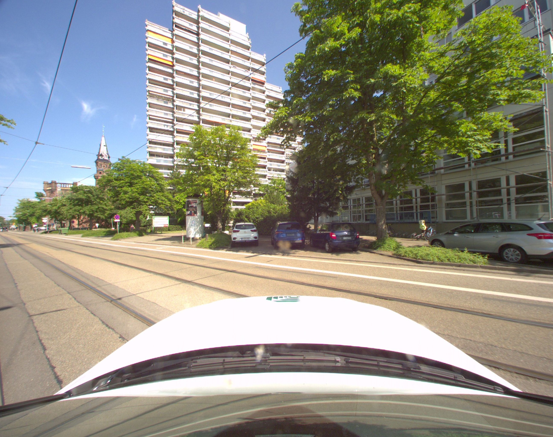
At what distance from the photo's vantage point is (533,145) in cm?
1241

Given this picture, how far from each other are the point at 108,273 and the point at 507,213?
2108 centimetres

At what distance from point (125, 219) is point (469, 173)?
5226 cm

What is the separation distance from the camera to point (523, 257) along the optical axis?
6558 mm

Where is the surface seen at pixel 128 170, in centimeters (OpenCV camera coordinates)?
(-2040, -623, 2782)

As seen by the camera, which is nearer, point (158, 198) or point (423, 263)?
point (423, 263)

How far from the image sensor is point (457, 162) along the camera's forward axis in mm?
15684

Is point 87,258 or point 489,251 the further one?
point 87,258

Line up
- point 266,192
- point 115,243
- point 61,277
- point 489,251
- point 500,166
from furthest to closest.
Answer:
1. point 266,192
2. point 115,243
3. point 500,166
4. point 489,251
5. point 61,277

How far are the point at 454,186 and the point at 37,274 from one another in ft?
81.3

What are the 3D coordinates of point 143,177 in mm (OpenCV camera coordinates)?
(-17721, -5029, 26745)

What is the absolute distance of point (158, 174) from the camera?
29.6m

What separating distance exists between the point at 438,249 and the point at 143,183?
1233 inches

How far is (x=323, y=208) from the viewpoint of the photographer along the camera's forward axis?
16148mm

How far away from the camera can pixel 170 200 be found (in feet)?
100

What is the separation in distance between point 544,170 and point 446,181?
4.69 metres

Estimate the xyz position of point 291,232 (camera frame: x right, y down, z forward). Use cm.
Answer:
(62, 82, 1144)

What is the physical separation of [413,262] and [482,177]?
1220cm

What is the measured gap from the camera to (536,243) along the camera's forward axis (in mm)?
6318

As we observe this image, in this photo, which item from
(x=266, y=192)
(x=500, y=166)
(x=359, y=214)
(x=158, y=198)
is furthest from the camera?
(x=266, y=192)

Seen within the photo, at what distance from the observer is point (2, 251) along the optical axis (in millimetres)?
13490

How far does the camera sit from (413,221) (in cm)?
1750

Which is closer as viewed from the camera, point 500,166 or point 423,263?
point 423,263
